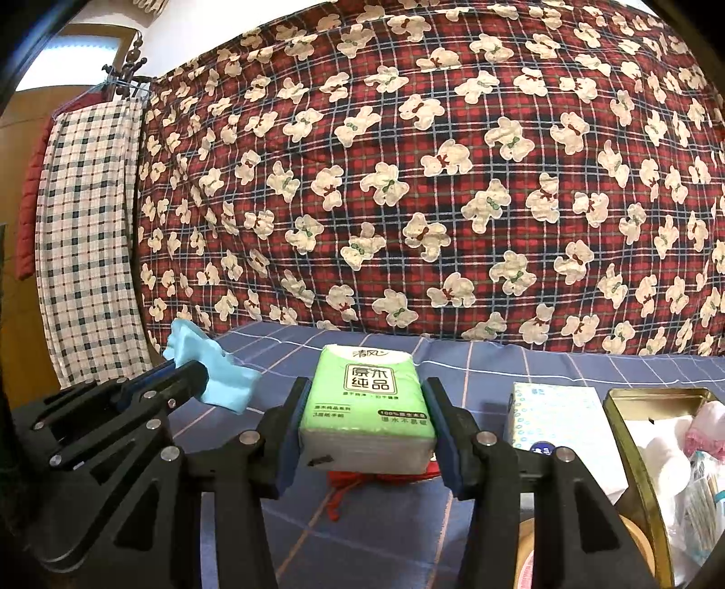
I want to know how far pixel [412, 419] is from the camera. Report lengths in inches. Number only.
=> 3.7
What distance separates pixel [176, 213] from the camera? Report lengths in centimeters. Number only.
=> 60.1
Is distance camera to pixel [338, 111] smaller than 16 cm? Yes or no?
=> no
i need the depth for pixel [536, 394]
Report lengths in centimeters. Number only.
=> 20.1
